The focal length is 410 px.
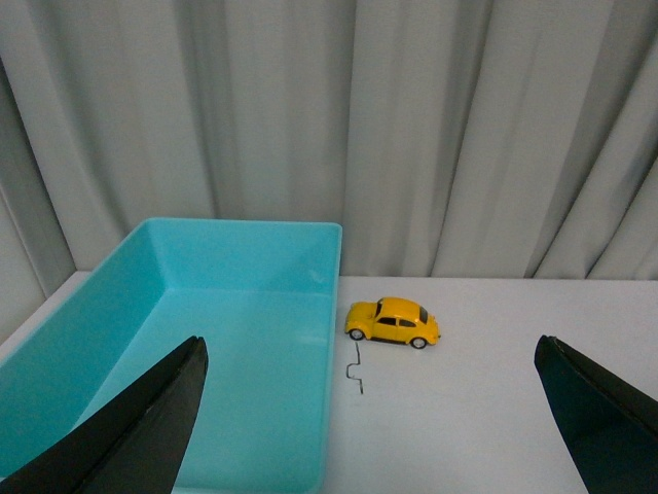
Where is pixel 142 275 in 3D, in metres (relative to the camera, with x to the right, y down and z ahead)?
(-0.220, 0.026, 0.483)

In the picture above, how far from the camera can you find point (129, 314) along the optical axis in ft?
1.493

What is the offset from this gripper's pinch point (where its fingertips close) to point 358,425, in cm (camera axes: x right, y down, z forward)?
(1.9, 13.8, 27.7)

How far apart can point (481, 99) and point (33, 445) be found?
513 millimetres

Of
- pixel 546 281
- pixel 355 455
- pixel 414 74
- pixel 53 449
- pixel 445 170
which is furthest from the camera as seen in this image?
pixel 546 281

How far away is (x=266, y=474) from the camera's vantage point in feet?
1.098

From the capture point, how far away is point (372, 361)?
0.445 metres

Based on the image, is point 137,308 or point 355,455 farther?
point 137,308

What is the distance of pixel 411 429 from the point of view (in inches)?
14.80

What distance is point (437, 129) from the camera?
0.454 meters

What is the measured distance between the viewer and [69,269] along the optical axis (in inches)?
22.67

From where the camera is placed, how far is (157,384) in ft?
0.259

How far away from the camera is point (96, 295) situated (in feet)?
1.315

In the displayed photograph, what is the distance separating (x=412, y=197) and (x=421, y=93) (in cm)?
12.5

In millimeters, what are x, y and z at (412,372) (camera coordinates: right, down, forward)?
(89, 126, 434)

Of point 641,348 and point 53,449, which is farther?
point 641,348

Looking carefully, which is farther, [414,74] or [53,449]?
[414,74]

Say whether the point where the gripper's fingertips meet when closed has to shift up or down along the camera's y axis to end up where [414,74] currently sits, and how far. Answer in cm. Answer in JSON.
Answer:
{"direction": "up", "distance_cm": 20.4}

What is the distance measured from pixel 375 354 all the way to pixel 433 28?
0.338m

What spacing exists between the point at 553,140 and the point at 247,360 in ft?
1.354

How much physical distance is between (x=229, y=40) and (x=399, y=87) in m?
0.179

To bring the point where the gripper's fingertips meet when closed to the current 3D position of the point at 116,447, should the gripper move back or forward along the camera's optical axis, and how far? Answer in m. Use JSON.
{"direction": "back", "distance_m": 0.037}

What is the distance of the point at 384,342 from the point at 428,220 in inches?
6.57

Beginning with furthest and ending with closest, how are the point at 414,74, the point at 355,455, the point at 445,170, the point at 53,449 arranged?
the point at 445,170 > the point at 414,74 > the point at 355,455 > the point at 53,449

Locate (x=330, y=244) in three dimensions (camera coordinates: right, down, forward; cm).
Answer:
(0.2, -1.0, 50.0)

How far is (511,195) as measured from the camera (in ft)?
1.620

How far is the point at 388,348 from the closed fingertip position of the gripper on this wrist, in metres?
0.375
